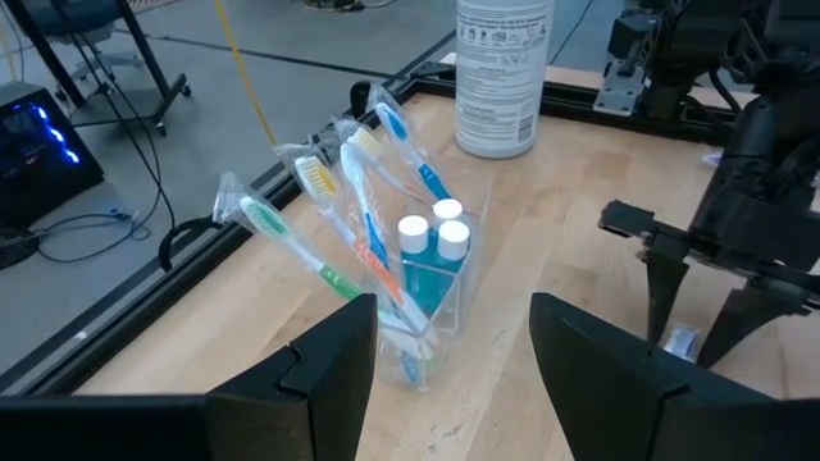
would 10 cm of forward travel leave the gripper short of the blue-bristled toothbrush at (351,167)
yes
If I wanted my jaws lined up with the white cap at (454,231), how far would I slide sideways (cm)? Count left as positive.
-1.8
Do you know how far the fingertips are from the green-bristled toothbrush at (263,217) (cm)?
17.9
How much farther forward along the tool axis is the white cap at (454,231) than the fingertips (cm)?
18.1
Is the target, the blue-bristled toothbrush at (351,167), left or right of where the fingers are?
left
